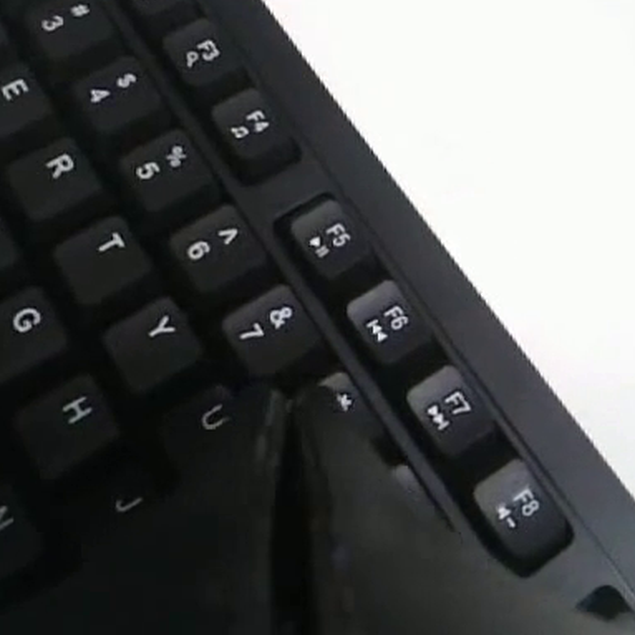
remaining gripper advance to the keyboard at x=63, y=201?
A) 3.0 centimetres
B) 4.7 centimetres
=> B) 4.7 centimetres
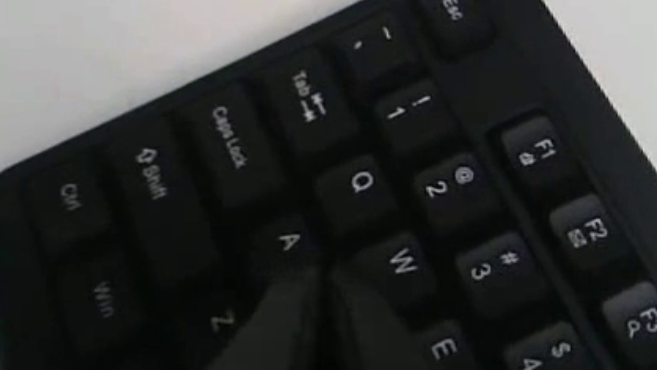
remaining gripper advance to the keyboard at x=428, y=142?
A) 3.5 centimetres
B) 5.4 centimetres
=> B) 5.4 centimetres
